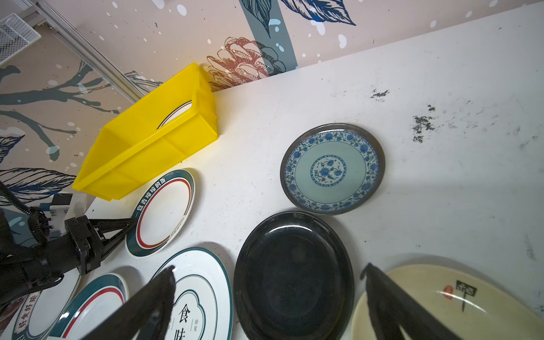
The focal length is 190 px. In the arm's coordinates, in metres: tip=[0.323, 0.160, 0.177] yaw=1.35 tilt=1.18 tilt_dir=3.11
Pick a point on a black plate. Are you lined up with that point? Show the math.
Black plate: at (293, 274)
Spot straight below the gripper: (331, 305)
Offset right in the picture ≈ -0.041 m
Offset up in the picture ≈ 0.033 m
Picture right, in the arm's axes = (cos(yaw), sin(yaw)) = (cos(1.35), sin(1.35)) = (0.219, 0.976)
Picture up, in the arm's axes = (-sin(yaw), cos(yaw)) = (-0.976, 0.219)
Move = offset right × picture right + offset up × picture up = -0.041 × (0.219, 0.976) + 0.033 × (-0.976, 0.219) = (-0.041, -0.033) m
New position = tip + move = (0.323, 0.160) + (-0.041, -0.033) = (0.282, 0.127) m
Distance to move = √((-0.041)² + (-0.033)²) = 0.053 m
Lined up (within 0.02 m)? 0.053 ≥ 0.02, so no
